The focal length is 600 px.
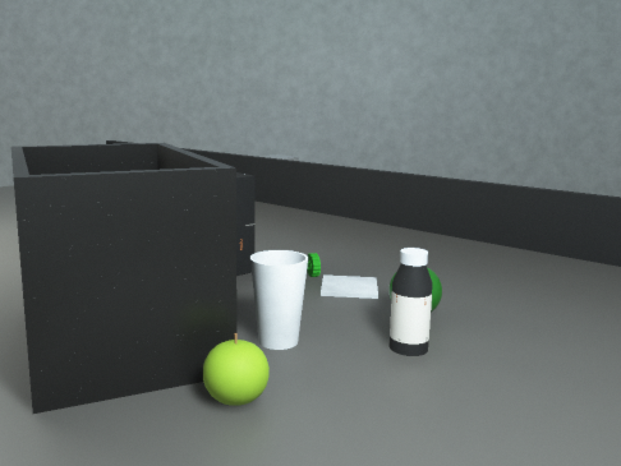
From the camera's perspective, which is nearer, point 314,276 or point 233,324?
point 233,324

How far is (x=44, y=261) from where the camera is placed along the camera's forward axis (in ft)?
1.71

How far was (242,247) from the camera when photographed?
966mm

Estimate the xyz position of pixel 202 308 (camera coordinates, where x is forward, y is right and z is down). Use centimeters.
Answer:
(60.1, -10.8, 7.6)

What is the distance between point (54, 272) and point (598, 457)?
0.49 meters

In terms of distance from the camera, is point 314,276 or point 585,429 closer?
point 585,429

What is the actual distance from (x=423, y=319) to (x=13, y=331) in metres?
0.50

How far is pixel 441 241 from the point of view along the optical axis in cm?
122.6

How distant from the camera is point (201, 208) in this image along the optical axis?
578 mm

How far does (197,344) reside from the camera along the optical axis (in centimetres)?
60.7

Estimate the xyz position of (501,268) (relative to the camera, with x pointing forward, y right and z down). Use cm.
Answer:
(105.0, 32.6, 6.1)

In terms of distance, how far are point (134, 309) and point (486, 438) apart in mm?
339

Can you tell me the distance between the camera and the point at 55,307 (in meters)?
0.54

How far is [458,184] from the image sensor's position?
4.082 feet

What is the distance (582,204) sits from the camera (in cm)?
110.2

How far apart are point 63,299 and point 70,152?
1.010 feet

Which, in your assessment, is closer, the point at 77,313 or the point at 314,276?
the point at 77,313
